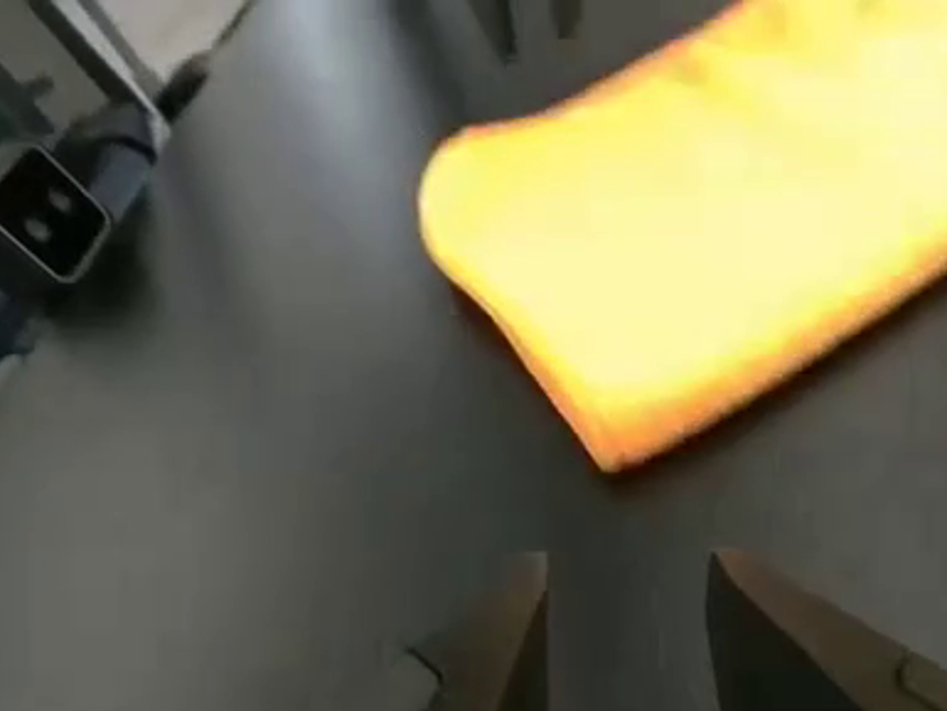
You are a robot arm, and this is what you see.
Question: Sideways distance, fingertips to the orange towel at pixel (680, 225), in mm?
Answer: right 25mm

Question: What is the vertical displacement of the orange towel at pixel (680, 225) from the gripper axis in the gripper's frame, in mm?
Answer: up 35mm

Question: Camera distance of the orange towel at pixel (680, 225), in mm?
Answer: approx. 226mm

